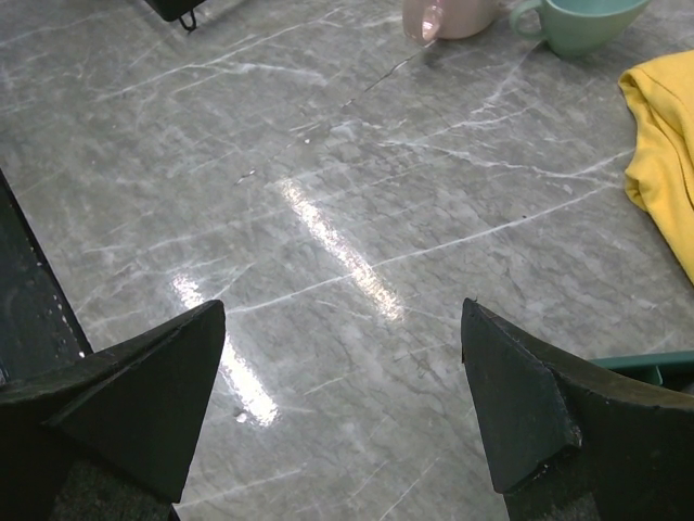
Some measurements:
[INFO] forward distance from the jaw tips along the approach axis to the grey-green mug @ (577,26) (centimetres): 29.1
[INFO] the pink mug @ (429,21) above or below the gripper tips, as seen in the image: above
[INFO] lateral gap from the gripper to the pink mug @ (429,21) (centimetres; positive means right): 7.0
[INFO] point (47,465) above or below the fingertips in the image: below
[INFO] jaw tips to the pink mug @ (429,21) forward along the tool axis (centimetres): 32.6
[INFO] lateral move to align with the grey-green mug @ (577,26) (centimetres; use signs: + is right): 18.7
